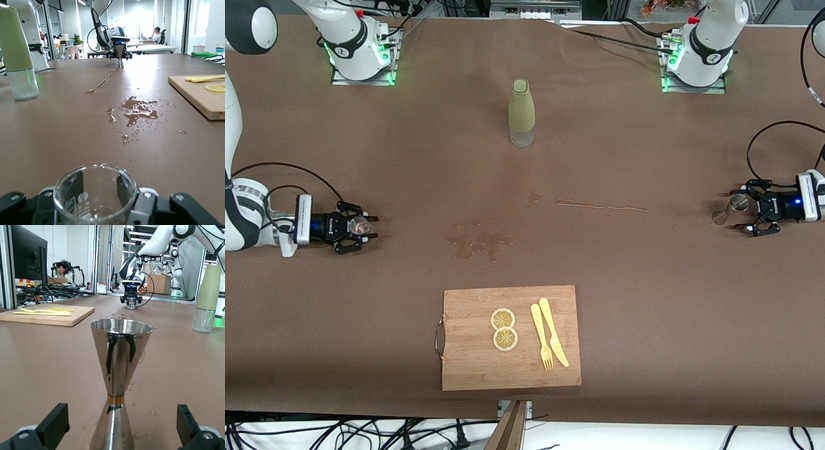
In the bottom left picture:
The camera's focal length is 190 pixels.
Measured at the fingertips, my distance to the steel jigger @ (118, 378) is 3.8 cm.
